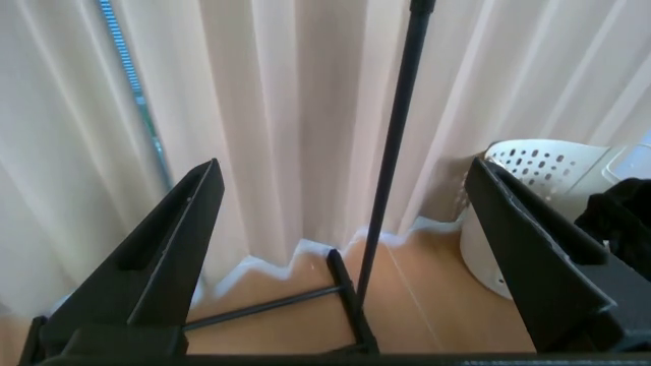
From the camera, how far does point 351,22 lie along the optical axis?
0.570 metres

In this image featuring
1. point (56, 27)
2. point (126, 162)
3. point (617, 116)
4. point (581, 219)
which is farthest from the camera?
point (617, 116)

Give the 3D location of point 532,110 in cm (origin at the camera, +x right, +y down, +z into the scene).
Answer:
(57.3, -19.6, 89.8)

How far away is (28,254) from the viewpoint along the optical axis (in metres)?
0.731

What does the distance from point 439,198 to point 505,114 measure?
323mm

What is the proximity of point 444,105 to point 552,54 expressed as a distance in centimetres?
29.5

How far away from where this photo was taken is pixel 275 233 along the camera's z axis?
0.863m

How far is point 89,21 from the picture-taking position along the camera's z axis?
0.447 metres

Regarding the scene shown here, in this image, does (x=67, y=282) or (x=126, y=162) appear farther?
(x=67, y=282)

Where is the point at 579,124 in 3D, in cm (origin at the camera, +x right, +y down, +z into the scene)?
(75.9, -17.1, 97.1)

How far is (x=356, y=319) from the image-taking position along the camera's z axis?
86.5 cm

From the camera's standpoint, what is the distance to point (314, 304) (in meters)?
0.921

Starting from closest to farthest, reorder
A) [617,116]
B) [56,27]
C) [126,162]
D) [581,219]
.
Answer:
[56,27]
[126,162]
[581,219]
[617,116]

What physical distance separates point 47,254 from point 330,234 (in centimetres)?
68.4

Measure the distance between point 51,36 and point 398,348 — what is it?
931mm

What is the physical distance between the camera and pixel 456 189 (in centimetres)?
101.9

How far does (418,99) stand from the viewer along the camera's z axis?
75.9 cm

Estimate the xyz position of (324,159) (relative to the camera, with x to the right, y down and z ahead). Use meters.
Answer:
(0.010, -0.057, 0.798)

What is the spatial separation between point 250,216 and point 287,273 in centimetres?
24.8

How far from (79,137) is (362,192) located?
655 millimetres

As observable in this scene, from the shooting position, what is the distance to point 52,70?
52.4 centimetres

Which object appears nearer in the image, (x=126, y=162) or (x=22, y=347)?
(x=126, y=162)
